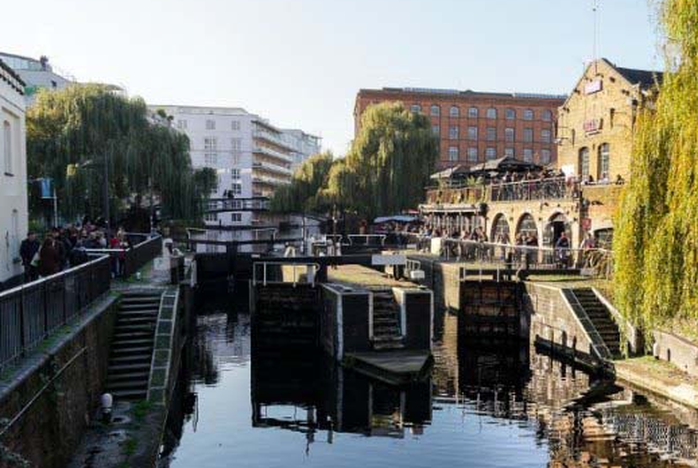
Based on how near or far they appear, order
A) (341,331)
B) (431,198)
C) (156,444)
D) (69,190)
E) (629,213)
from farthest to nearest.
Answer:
(431,198) → (69,190) → (341,331) → (629,213) → (156,444)

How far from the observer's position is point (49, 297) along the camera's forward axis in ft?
37.6

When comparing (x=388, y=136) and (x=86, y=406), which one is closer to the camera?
(x=86, y=406)

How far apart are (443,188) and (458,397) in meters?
28.5

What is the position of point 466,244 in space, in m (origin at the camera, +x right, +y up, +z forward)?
(5.52, -0.50, 30.65)

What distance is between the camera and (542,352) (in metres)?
21.5

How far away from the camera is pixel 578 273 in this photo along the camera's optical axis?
79.9 feet

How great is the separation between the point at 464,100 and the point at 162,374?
199 feet

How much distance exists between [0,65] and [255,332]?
39.0 feet

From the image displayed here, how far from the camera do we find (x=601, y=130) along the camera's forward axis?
30.4m

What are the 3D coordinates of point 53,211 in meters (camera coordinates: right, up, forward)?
(-14.38, 1.13, 32.77)

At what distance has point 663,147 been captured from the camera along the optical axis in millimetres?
12687

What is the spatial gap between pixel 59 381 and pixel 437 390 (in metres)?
9.51

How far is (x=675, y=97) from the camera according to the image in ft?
39.7

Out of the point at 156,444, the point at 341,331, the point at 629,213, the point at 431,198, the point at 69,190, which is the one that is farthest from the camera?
the point at 431,198

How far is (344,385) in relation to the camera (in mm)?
17504

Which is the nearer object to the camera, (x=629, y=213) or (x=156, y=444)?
(x=156, y=444)

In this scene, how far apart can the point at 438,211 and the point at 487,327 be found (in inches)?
805

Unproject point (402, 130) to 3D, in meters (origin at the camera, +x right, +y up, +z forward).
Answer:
(3.87, 7.49, 47.40)

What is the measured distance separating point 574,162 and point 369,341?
60.7 feet

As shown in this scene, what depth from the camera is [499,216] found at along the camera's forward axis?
36623 millimetres

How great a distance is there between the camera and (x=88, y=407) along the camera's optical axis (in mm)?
11983

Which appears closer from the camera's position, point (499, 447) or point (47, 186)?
point (499, 447)
